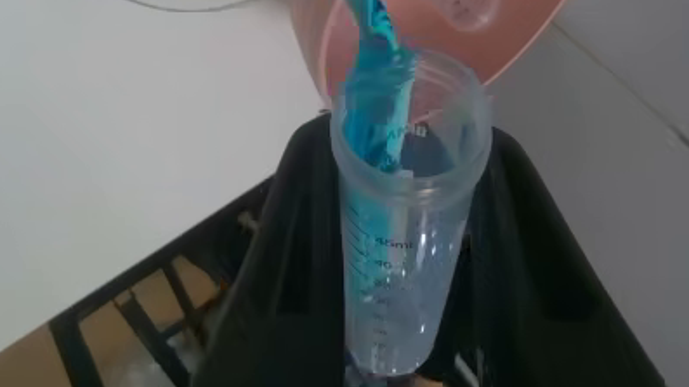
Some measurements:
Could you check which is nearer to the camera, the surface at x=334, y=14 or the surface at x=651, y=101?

surface at x=334, y=14

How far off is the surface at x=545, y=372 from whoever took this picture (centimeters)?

7.1

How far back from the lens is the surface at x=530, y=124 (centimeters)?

55.2

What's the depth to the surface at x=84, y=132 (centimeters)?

26.8

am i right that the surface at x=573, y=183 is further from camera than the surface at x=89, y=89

yes

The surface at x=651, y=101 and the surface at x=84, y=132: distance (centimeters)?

35.2

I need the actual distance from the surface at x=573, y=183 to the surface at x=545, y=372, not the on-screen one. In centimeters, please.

51.1

